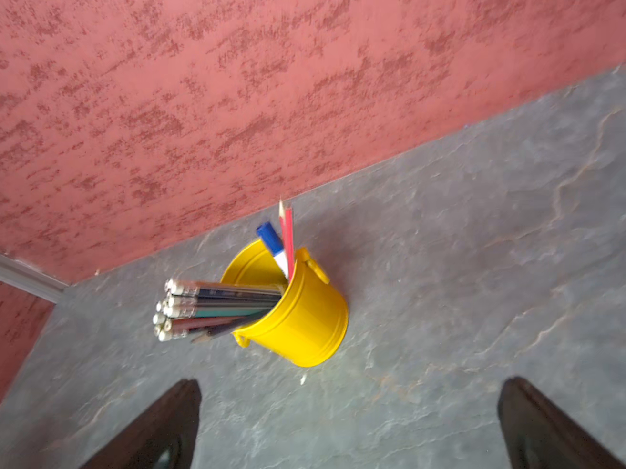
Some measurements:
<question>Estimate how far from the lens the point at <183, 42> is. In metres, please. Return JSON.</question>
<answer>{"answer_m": 0.399}</answer>
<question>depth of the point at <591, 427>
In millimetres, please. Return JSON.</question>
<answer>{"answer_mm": 222}</answer>
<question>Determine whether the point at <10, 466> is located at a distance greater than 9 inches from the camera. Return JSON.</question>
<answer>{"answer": true}</answer>
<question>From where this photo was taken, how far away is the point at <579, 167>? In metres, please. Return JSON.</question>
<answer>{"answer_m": 0.322}</answer>
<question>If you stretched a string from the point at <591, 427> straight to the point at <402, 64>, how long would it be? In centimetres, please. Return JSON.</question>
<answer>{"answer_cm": 39.3}</answer>
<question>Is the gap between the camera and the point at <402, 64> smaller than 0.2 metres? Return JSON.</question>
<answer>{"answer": false}</answer>
